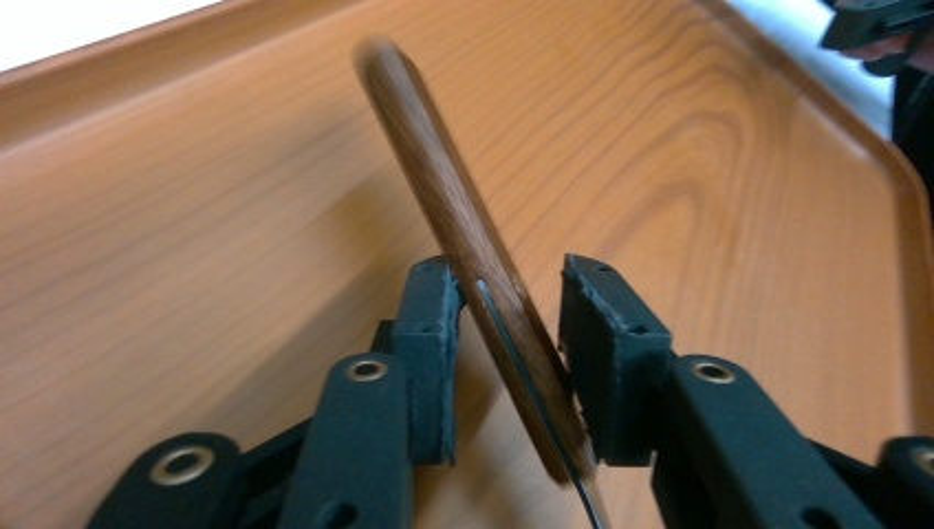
Find the depth of the wooden handle. [cm] Just the number. Answer: 8.6
Estimate the physical length of the wooden handle from the picture. [cm] Just the number. Answer: 8.8
How wide is the wooden handle, so I know how far to open the claw? [cm] Just the number. Answer: 1.0
